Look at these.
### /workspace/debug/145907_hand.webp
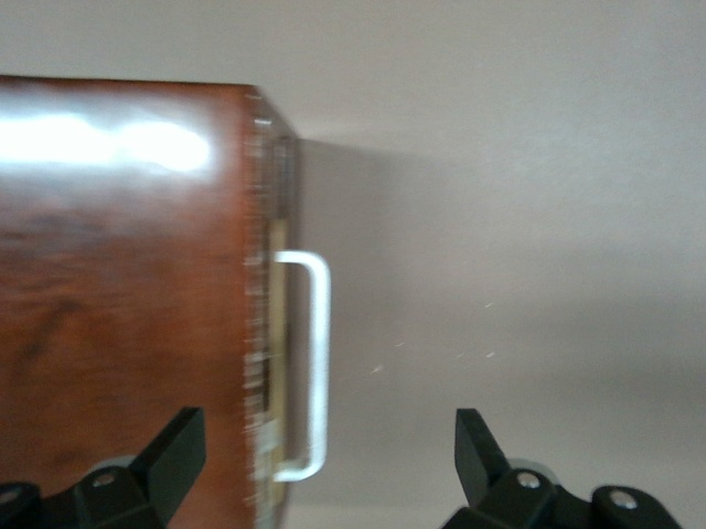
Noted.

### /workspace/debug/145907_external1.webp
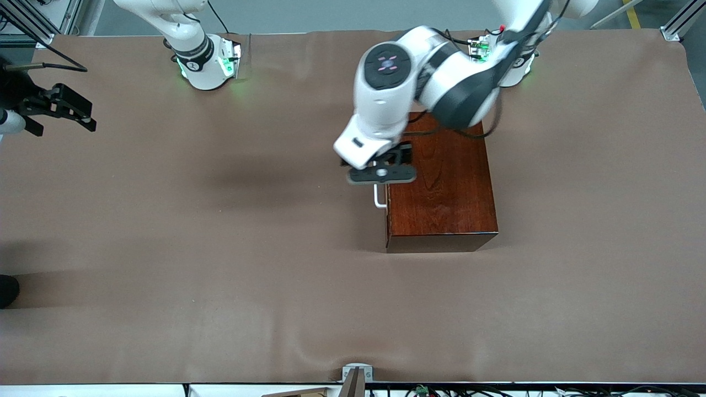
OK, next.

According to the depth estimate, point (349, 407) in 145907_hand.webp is 46.5 centimetres from the camera.
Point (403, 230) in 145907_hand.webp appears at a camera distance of 43.4 centimetres.
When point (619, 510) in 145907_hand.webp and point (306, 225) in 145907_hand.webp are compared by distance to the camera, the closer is point (619, 510) in 145907_hand.webp.
